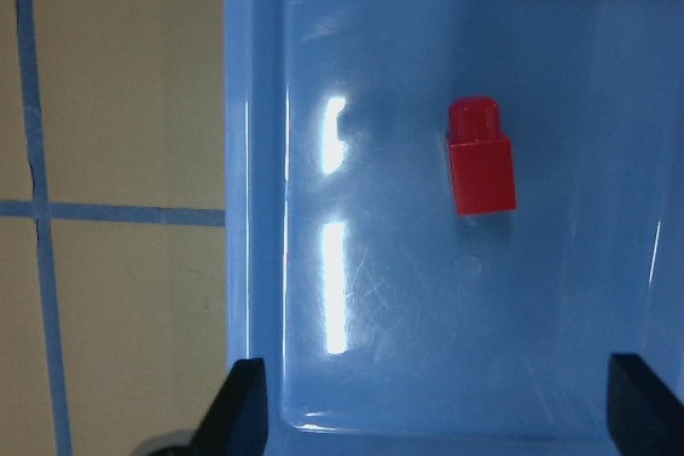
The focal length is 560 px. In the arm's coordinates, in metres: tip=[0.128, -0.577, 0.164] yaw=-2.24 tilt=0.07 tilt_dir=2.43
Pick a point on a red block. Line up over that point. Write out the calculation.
Red block: pixel (479, 146)
Going straight down, the gripper lands at: (415, 224)
Gap right in the image ≈ 0.031 m
Gap up in the image ≈ 0.046 m
Image right, in the arm's axes = (cos(yaw), sin(yaw)) = (cos(-2.24), sin(-2.24)) = (-0.620, -0.784)
Image up, in the arm's axes = (-sin(yaw), cos(yaw)) = (0.784, -0.620)
Move = gap right * image right + gap up * image up = 0.031 * (-0.620, -0.784) + 0.046 * (0.784, -0.620) = (0.017, -0.053) m
Goal = tip + move = (0.128, -0.577) + (0.017, -0.053) = (0.145, -0.630) m
Distance to move = sqrt(0.017^2 + (-0.053)^2) = 0.056 m
Lined up before the move (within 0.02 m)? 0.056 >= 0.02, so no
